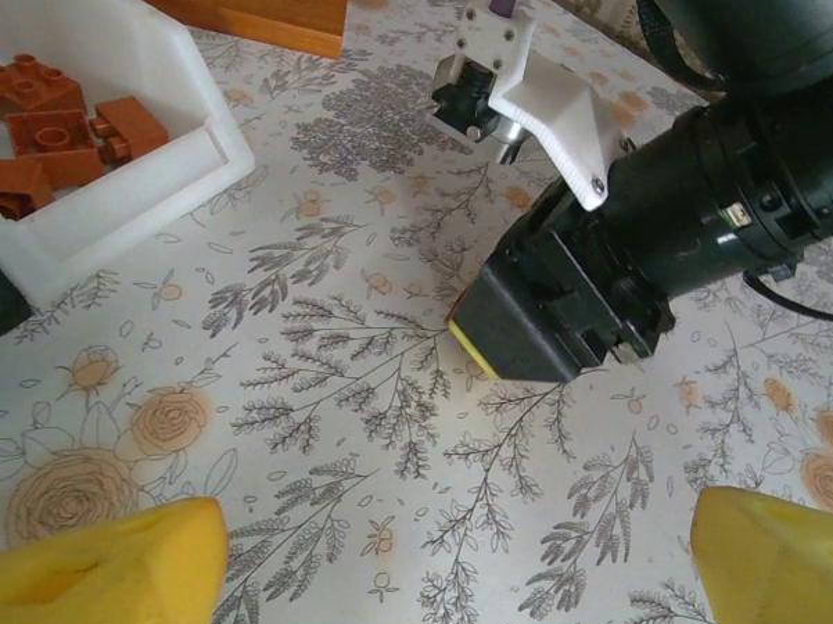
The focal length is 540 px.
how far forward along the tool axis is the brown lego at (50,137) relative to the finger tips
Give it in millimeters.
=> Measured along the approach axis, the fingertips are short of the brown lego at (50,137) by 197 millimeters.
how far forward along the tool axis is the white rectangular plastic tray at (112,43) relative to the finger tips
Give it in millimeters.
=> Measured along the approach axis, the fingertips are short of the white rectangular plastic tray at (112,43) by 212 millimeters.
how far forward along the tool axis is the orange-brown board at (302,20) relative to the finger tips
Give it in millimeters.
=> Measured along the approach axis, the fingertips are short of the orange-brown board at (302,20) by 370 millimeters.
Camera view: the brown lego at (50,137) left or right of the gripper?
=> With respect to the fingers, the brown lego at (50,137) is located on the left.
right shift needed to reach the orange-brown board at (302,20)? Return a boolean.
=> False
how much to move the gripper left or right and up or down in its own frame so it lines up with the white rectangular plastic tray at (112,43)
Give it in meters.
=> Aligning the claw with the white rectangular plastic tray at (112,43) in the gripper's own frame takes 0.160 meters to the left and 0.080 meters up.
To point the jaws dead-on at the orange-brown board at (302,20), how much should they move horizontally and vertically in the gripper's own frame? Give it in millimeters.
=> The in-plane displacement from the gripper axis to the orange-brown board at (302,20) amounts to 108 millimeters to the left and 99 millimeters up.
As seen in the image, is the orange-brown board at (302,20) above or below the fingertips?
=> The orange-brown board at (302,20) appears above the fingertips in the image.
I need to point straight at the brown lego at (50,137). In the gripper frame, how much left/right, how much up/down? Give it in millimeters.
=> The in-plane displacement from the gripper axis to the brown lego at (50,137) amounts to 192 millimeters to the left and 40 millimeters up.
